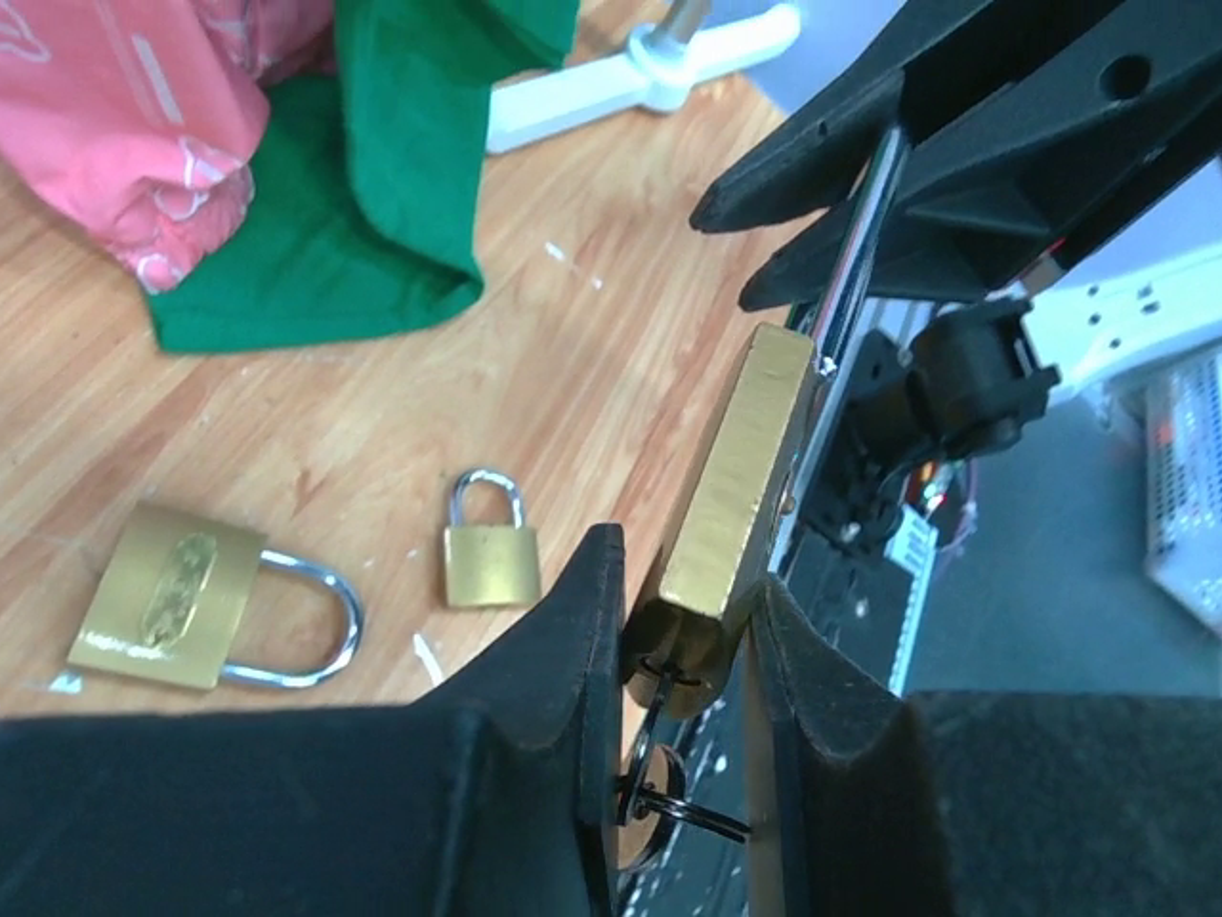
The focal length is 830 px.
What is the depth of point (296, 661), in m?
0.351
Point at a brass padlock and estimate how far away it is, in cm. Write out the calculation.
Pixel: (155, 635)
Edge pixels: (206, 688), (240, 527)
Size in the image = sqrt((240 - 206)^2 + (688 - 527)^2) = 165 px
Actual size: about 6.5 cm
Distance = focal length * actual size / size in the image = 830 * 6.5 / 165 = 32.7 cm
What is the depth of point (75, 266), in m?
0.356
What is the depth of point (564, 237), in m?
0.517
